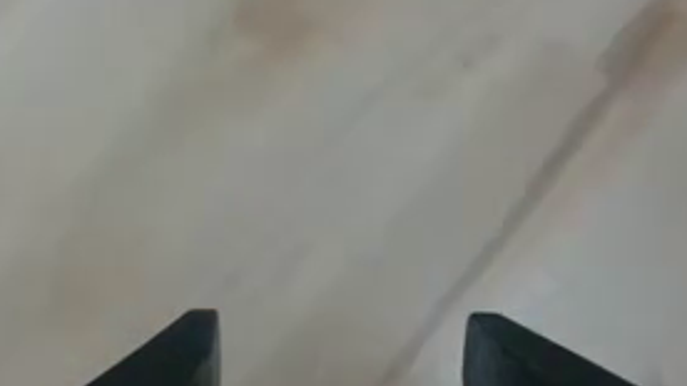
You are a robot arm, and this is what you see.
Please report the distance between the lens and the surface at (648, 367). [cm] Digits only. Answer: 24.4
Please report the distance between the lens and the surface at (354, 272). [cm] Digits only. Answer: 24.4
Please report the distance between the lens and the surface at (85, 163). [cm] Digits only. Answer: 24.4
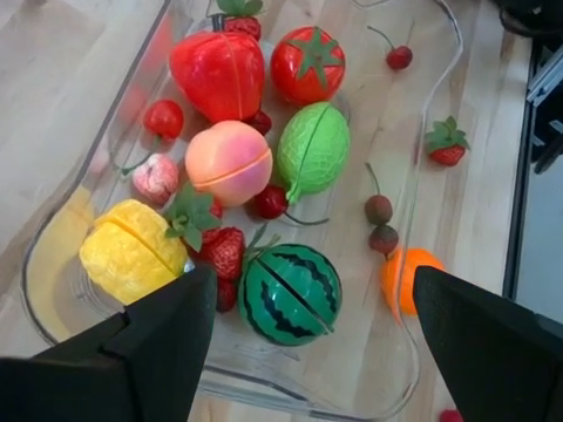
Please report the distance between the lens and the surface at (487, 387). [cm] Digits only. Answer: 7.5
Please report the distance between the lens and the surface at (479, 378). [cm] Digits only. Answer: 7.7
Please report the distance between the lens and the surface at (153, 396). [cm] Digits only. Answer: 6.6
